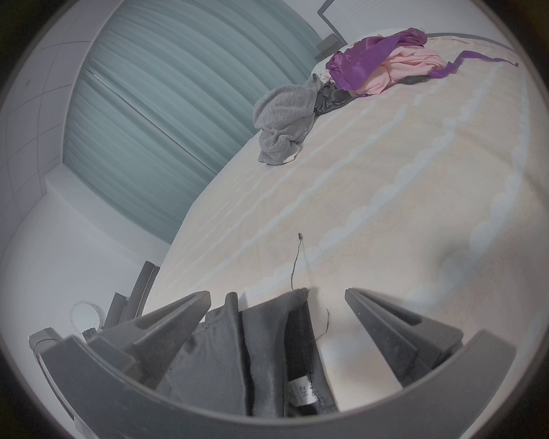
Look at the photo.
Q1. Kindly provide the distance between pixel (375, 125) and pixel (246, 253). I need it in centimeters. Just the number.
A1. 25.8

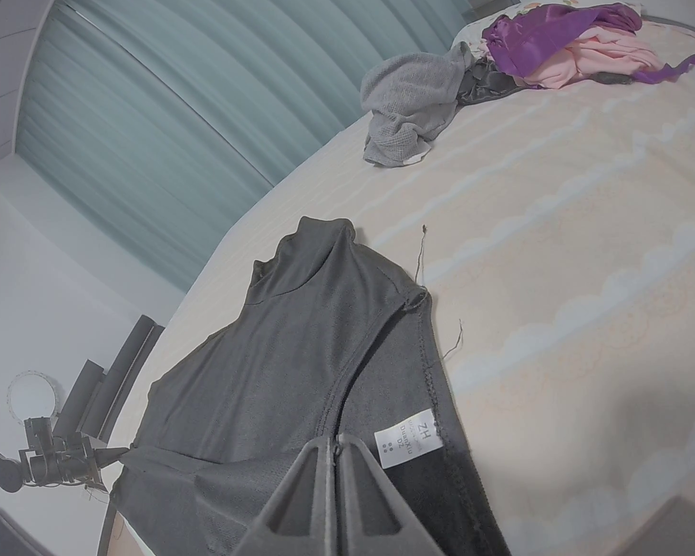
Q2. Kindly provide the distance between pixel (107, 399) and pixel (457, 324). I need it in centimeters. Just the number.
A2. 240.5

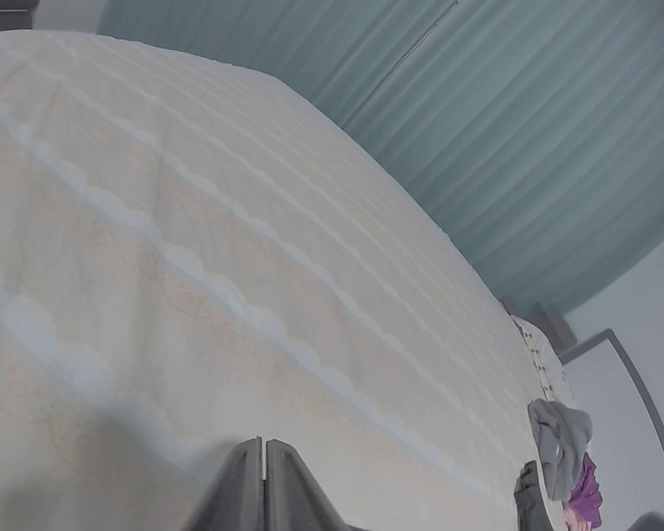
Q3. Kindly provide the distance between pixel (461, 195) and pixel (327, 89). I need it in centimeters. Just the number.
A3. 79.3

